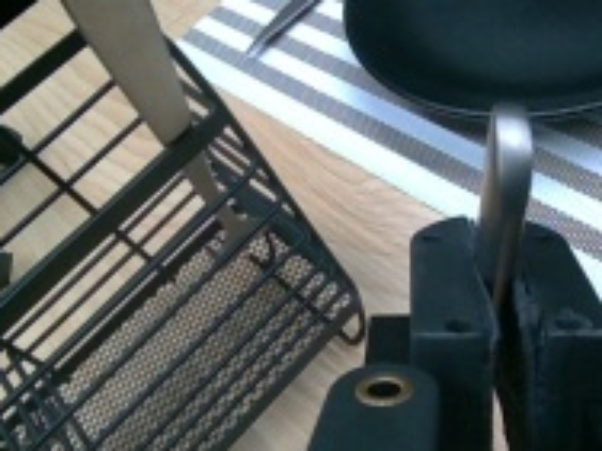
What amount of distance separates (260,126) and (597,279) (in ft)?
0.638

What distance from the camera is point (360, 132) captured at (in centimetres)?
33.4

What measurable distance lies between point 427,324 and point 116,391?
9.76 inches

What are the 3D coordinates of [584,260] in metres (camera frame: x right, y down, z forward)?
(0.105, 0.013, 0.245)

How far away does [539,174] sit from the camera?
27.6 centimetres

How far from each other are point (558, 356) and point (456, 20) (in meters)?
0.290

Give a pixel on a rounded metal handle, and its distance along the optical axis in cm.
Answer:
(132,36), 14.1 cm

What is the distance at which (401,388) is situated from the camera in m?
0.069

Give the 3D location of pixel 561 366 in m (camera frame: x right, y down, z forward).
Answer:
(0.028, 0.015, 0.073)

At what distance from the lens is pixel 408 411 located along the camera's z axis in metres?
0.065

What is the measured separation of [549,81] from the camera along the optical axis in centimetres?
28.6

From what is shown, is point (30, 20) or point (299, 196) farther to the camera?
point (30, 20)

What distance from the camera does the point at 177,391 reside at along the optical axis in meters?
0.290

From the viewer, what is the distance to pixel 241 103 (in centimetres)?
38.6

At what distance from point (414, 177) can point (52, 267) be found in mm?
174

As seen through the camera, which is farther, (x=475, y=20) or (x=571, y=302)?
(x=475, y=20)

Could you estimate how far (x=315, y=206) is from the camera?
320 mm

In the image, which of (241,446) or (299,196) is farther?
(299,196)
